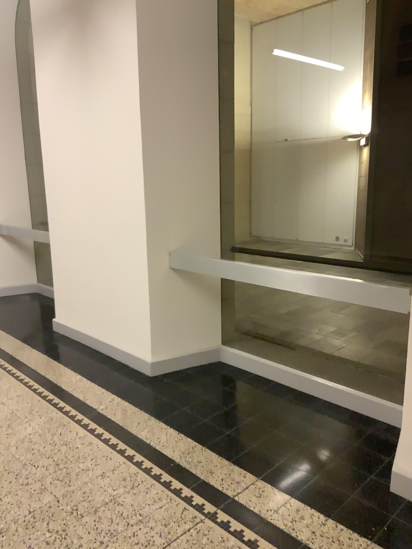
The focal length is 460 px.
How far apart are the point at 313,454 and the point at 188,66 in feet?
8.87

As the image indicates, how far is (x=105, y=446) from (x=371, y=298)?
5.53 feet

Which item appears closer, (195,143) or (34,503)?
(34,503)

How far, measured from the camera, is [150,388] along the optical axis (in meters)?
3.31

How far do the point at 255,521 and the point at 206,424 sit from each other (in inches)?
32.7

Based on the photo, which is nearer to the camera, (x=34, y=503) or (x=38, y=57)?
(x=34, y=503)

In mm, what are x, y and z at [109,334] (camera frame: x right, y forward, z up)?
(-827, 3963, -571)

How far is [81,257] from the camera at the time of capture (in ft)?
13.6

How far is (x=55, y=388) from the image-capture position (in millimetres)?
3350

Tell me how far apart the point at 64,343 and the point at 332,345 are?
248 cm

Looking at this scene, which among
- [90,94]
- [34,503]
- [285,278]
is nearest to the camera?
[34,503]

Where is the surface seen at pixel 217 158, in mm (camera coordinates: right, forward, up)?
(89, 3521, 843)

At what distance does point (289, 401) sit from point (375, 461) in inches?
29.6

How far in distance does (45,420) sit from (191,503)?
123 cm

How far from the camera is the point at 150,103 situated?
323 centimetres

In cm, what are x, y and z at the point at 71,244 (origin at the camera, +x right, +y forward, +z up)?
(-124, 424, 22)

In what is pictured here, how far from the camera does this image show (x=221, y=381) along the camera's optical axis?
11.2 feet

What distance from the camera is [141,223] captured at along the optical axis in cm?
337

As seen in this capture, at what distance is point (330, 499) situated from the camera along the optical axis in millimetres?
2148

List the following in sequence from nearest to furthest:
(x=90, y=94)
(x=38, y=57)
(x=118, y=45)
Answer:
1. (x=118, y=45)
2. (x=90, y=94)
3. (x=38, y=57)

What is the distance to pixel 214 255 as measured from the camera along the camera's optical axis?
3.62 m

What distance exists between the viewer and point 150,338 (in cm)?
353

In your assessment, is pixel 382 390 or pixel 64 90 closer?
pixel 382 390
